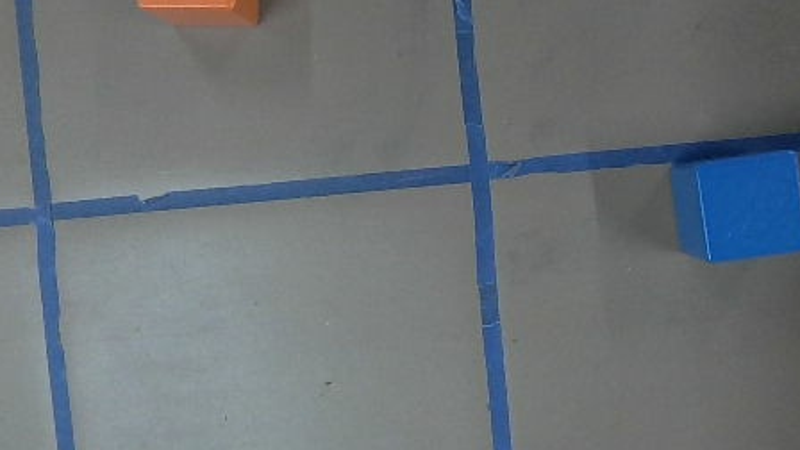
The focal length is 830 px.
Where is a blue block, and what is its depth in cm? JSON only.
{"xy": [741, 211], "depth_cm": 40.0}
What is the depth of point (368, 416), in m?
0.463
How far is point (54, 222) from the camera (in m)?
0.467
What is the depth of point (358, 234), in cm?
45.9
